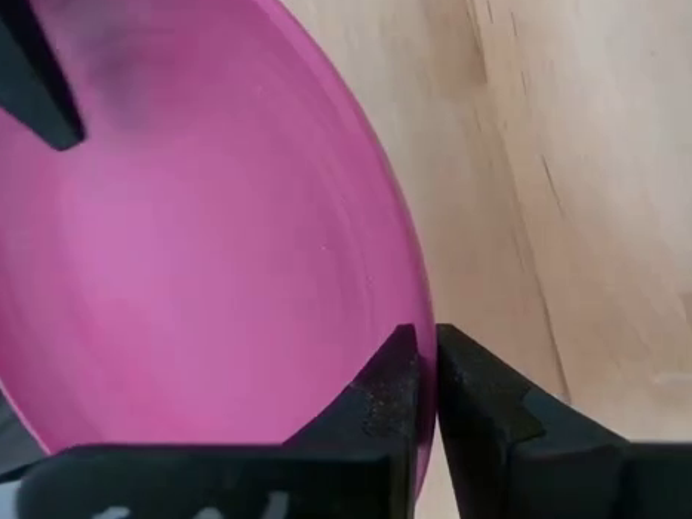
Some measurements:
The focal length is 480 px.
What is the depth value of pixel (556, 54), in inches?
Pixel (556, 54) sits about 7.5 inches away.
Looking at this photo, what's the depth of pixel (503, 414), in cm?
Looks like 6.5 centimeters.
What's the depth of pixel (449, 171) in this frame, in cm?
22.2 centimeters, roughly.
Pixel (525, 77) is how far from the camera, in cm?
Pixel (525, 77) sits about 20.0 centimeters away.
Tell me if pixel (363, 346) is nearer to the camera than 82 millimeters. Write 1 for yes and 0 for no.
0
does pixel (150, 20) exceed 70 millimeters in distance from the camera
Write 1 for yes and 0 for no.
1
